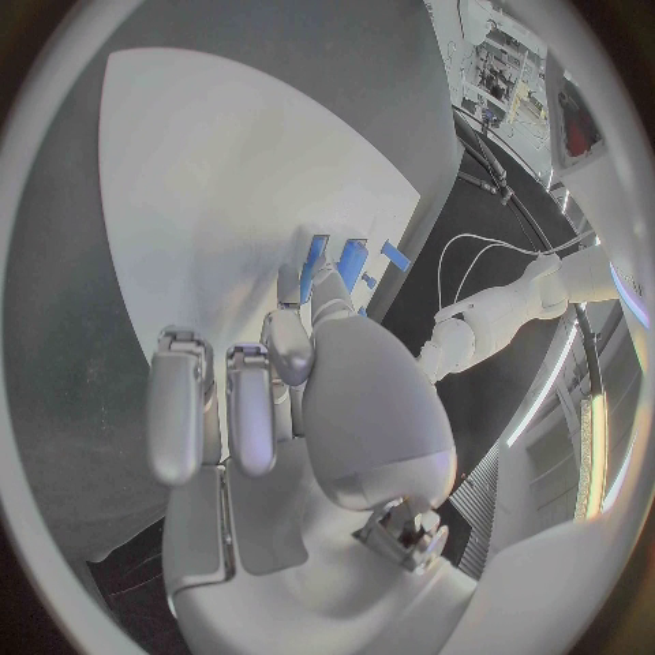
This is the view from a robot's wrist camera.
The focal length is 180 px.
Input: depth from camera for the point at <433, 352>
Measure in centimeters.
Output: It's about 31.6 cm away.
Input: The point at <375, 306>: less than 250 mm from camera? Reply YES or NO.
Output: NO
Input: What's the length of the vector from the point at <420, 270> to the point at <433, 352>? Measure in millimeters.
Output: approx 439 mm
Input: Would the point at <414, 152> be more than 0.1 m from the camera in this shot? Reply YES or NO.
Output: YES
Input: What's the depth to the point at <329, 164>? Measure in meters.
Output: I'd say 0.107 m.
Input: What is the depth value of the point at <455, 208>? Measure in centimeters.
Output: I'd say 52.9 cm.
